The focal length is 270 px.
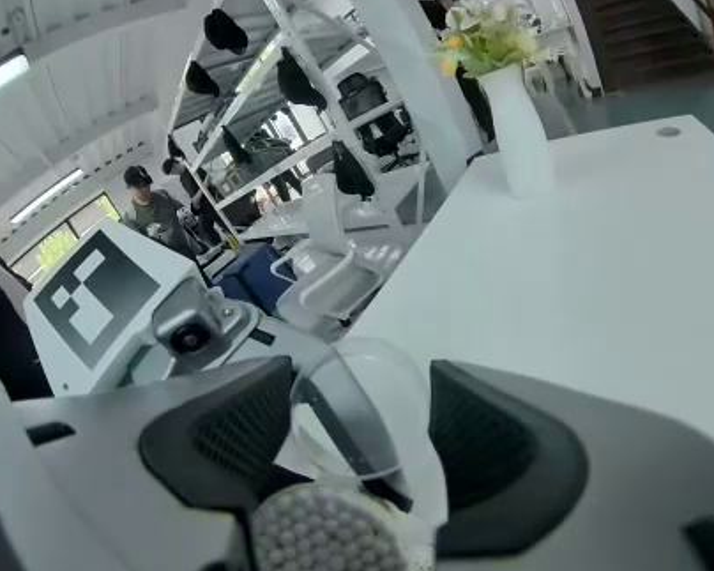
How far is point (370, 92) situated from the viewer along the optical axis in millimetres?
1974

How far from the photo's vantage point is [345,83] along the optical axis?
2.001 m

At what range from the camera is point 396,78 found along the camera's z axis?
3.244 ft

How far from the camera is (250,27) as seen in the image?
0.979 meters

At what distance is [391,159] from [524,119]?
96.49 inches

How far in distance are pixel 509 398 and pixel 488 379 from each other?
0.49 inches

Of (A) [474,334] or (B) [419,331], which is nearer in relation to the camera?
(A) [474,334]

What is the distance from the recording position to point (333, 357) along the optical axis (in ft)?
0.430

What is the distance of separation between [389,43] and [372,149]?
1570mm

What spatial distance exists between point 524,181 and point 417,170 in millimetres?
1049

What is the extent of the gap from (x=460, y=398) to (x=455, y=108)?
1313 mm

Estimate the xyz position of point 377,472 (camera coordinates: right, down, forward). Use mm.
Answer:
(8, 84, 110)

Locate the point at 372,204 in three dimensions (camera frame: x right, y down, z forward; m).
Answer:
(0.068, -0.365, 1.156)

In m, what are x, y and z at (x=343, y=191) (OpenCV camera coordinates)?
(-0.055, -0.378, 1.030)

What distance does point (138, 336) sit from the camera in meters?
0.102

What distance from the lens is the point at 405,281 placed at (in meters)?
0.439

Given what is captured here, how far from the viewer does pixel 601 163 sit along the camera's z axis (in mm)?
360

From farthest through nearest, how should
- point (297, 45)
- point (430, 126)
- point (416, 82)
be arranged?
point (430, 126) → point (416, 82) → point (297, 45)

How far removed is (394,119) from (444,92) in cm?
146.1

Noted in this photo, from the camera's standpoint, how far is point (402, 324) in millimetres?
371

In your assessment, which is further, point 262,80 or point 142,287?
point 262,80

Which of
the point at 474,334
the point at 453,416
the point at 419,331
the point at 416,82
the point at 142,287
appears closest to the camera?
the point at 453,416

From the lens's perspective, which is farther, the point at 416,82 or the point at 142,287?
the point at 416,82
